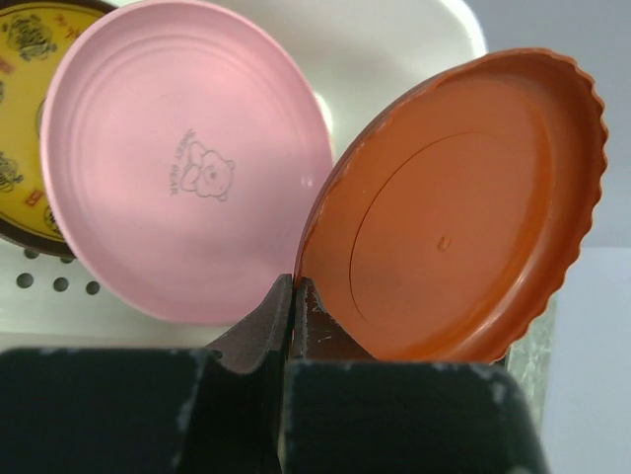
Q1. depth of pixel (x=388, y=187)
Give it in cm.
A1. 15.7 cm

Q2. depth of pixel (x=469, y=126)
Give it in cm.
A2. 16.3 cm

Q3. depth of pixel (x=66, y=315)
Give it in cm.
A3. 24.2 cm

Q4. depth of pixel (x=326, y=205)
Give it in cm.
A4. 14.3 cm

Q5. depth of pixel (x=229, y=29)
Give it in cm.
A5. 25.0 cm

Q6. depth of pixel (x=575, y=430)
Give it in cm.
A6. 71.6 cm

